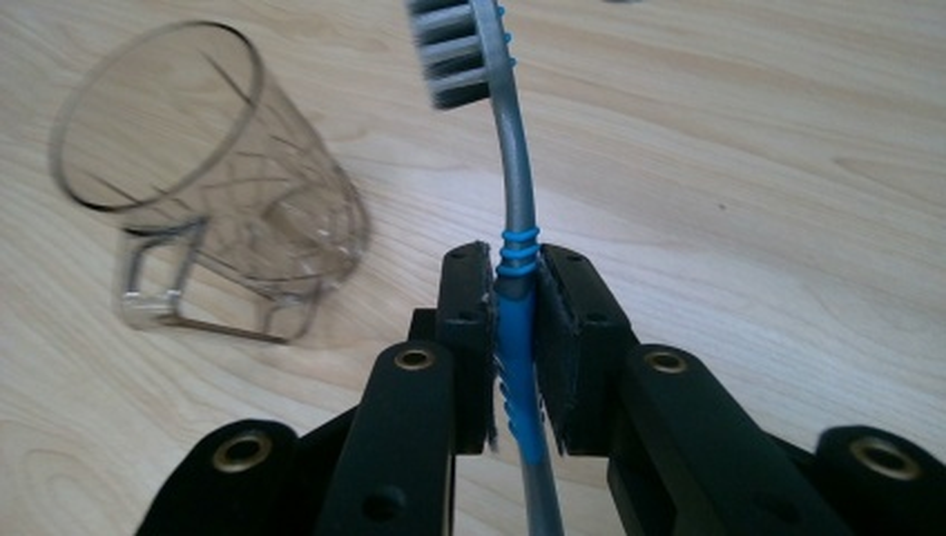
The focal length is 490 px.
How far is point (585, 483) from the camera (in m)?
0.18
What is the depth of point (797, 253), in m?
0.20
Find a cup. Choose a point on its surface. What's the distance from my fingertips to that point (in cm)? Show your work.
Where the fingertips would meet: pixel (510, 305), depth ≈ 11.2 cm
Cup: pixel (188, 152), depth ≈ 20.5 cm
Forward = object depth - fingertip depth = 20.5 - 11.2 = 9.3 cm
Right of the fingertips ≈ -12.9 cm
Down from the fingertips ≈ -5.8 cm
Distance = √(forward² + right² + down²) = √(9.3² + (-12.9)² + (-5.8)²) = 16.9 cm
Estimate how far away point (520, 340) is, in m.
0.10
